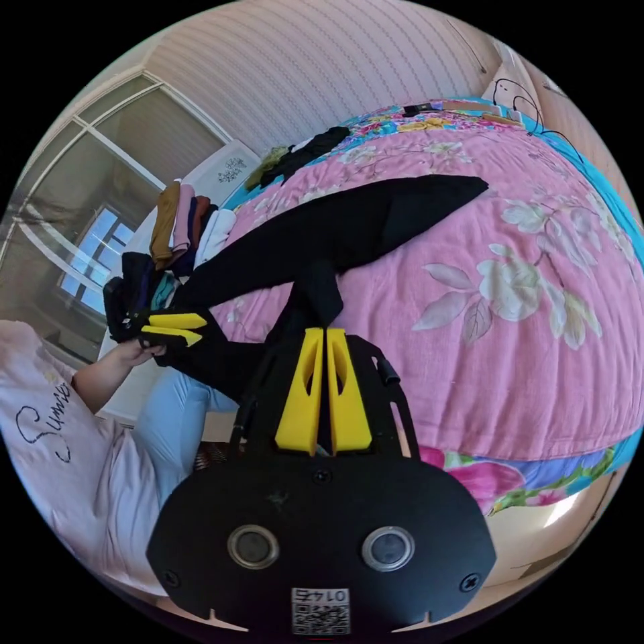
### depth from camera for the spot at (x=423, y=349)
Roughly 0.129 m.

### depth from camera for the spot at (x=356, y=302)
Roughly 0.175 m.

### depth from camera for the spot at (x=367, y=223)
Roughly 0.211 m.

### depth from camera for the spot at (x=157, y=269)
Roughly 0.477 m.

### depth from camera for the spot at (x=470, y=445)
Roughly 0.089 m.

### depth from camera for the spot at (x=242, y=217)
Roughly 0.561 m.

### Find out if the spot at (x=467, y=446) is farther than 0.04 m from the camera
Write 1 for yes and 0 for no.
1

